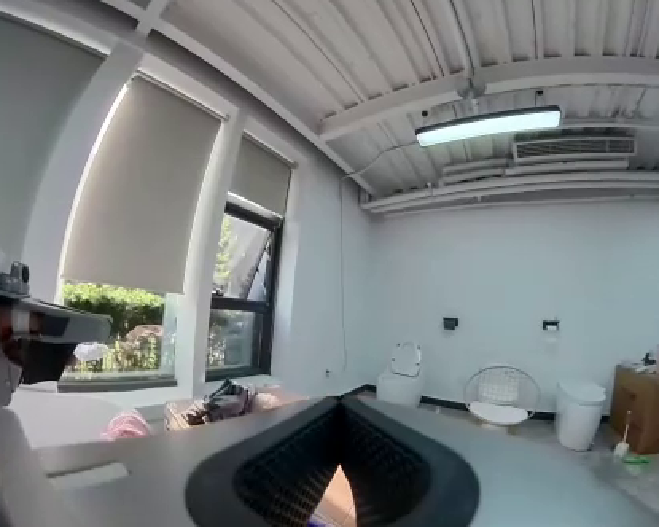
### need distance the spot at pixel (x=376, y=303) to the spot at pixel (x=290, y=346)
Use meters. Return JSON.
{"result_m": 1.611}

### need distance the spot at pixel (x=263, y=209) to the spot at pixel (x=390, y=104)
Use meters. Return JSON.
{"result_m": 1.457}

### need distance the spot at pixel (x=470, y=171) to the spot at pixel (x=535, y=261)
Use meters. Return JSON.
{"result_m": 1.304}

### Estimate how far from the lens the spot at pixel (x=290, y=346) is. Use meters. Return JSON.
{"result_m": 2.084}

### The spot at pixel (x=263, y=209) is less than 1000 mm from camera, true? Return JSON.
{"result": false}

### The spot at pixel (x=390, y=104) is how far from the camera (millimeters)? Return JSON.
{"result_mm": 1784}

